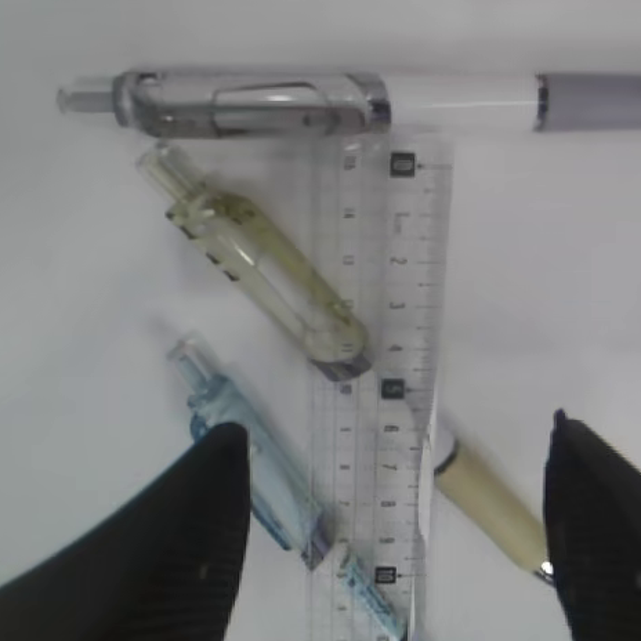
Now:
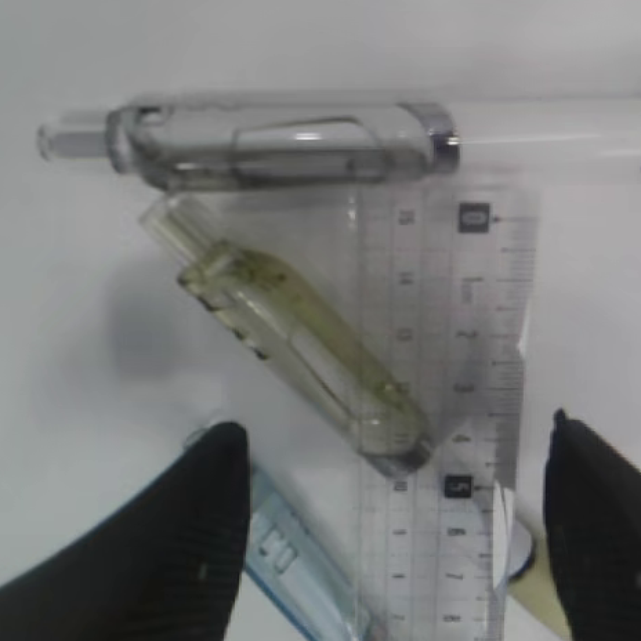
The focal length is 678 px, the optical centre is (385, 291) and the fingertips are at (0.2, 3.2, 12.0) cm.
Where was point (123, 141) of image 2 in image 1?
[127, 99]
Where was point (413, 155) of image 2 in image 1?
[355, 114]
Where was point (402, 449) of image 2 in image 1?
[348, 357]
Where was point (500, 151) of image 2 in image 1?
[422, 113]
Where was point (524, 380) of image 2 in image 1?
[444, 298]
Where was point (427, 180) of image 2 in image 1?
[366, 134]
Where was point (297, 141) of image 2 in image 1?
[264, 101]
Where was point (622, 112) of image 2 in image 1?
[514, 85]
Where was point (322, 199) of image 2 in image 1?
[284, 149]
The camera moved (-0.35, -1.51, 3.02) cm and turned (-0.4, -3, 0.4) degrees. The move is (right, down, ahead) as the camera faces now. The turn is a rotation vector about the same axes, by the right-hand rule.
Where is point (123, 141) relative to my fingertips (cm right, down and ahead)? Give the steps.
Same point in image 1: (127, 99)
Lens distortion: small
Corrected for the turn = (127, 99) rotated by (0.4, 3, -0.4) degrees = (165, 99)
Shift in x = 165 - 123 = 42 px
Pixels from centre = 165 - 385 = -220 px
Depth = (focal length * move right - pixels from centre * move ahead) / shift = (678 * (-0.35) - (-220) * 3.02) / 42 = (-237.3 - (-664.4)) / 42 = 427.1 / 42 = 10.2 cm
Right of the camera = (x - centre x) * depth / focal length = (123 - 385) * 10.2 / 678 = -3.9 cm
Down from the camera = (y - centre y) * depth / focal length = (141 - 291) * 10.2 / 678 = -2.3 cm
From the fingertips = (right, down, depth) - fingertips = (-3.9, -2.3, 10.2) - (0.2, 3.2, 12.0) = (-4.1, -5.5, -1.8) cm
Would the fingertips close on that exact spot? no
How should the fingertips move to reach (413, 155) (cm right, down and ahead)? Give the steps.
Same point in image 1: (355, 114)
Lens distortion: small
Corrected for the turn = (355, 114) rotated by (0.4, 3, -0.4) degrees = (389, 109)
Shift in y = 109 - 155 = -46 px
Pixels from centre = 109 - 291 = -182 px
Depth = (focal length * move down - pixels from centre * move ahead) / shift = (678 * (-1.51) - (-182) * 3.02) / (-46) = (-1023.78 - (-549.64)) / (-46) = -474.14 / (-46) = 10.3 cm
Right of the camera = (x - centre x) * depth / focal length = (413 - 385) * 10.3 / 678 = 0.4 cm
Down from the camera = (y - centre y) * depth / focal length = (155 - 291) * 10.3 / 678 = -2.1 cm
From the fingertips = (right, down, depth) - fingertips = (0.4, -2.1, 10.3) - (0.2, 3.2, 12.0) = (0.2, -5.3, -1.7) cm
Would the fingertips close on that exact spot? no
